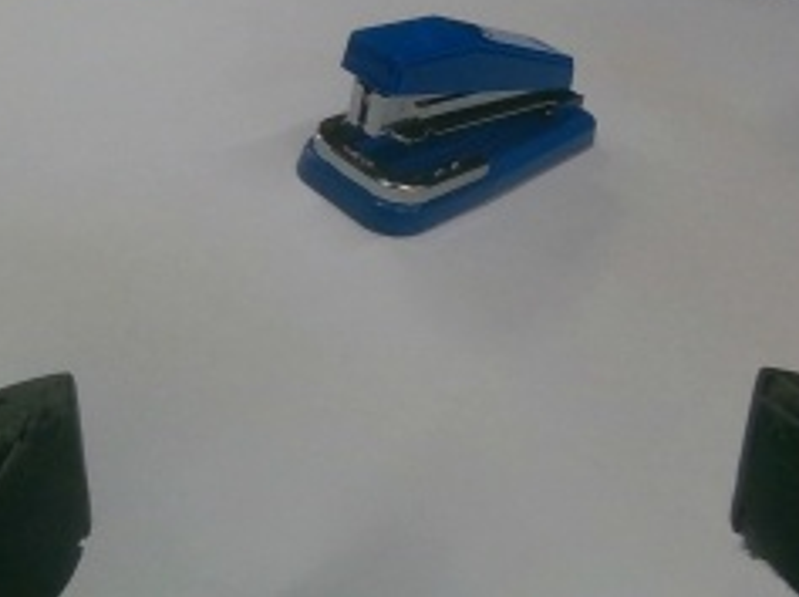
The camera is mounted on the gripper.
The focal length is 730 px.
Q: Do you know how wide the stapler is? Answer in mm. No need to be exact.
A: 68 mm.
